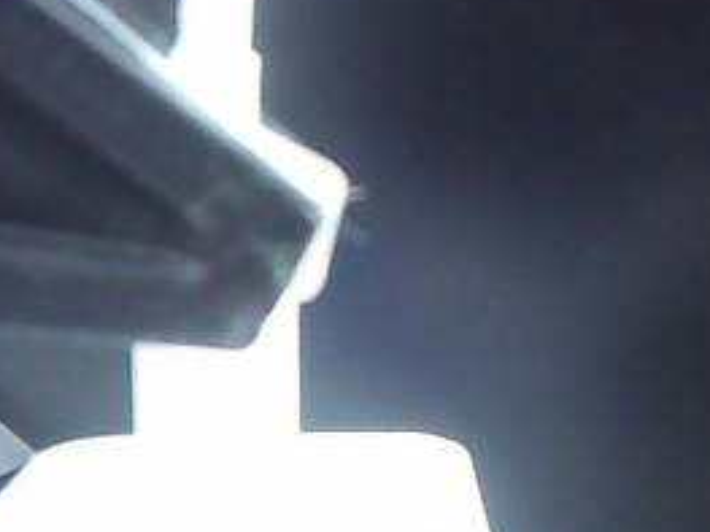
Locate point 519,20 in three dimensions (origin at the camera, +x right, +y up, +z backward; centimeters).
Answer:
(4.5, 6.7, -34.5)

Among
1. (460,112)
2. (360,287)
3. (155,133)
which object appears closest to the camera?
(155,133)

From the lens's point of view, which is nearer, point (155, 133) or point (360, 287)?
point (155, 133)

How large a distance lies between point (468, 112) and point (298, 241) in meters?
0.290

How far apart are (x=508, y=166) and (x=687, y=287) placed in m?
0.062

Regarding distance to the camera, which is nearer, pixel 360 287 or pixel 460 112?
pixel 460 112

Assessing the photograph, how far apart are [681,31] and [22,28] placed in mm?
282

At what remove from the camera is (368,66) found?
0.369m

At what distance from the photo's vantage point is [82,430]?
47.9 cm

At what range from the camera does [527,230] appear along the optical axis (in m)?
0.367

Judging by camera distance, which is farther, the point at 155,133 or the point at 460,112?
the point at 460,112

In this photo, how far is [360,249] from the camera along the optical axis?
15.53 inches

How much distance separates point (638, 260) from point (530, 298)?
3.6 centimetres

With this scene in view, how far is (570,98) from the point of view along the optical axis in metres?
0.347

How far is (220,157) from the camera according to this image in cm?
7.5

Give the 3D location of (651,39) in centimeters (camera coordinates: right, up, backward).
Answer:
(7.9, 6.0, -33.2)

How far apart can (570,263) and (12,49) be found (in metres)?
0.307

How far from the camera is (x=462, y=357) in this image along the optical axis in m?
0.393

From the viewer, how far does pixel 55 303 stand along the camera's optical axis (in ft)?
0.249

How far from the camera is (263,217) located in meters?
0.077

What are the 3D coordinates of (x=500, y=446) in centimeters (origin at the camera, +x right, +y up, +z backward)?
(4.8, -5.9, -39.9)

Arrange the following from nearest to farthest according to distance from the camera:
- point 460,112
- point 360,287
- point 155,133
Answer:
point 155,133 < point 460,112 < point 360,287
